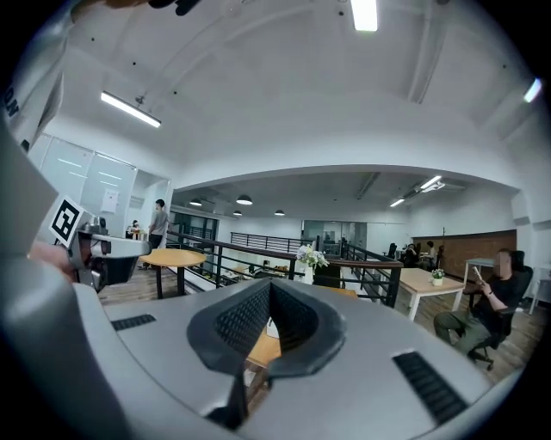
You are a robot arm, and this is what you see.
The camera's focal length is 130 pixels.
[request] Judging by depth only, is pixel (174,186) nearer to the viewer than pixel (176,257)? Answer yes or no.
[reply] no
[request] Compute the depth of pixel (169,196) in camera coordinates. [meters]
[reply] 2.9 m
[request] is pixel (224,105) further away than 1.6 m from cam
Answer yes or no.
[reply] yes
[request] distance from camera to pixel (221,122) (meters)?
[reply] 2.6 m
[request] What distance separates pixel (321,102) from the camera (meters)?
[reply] 1.7 m
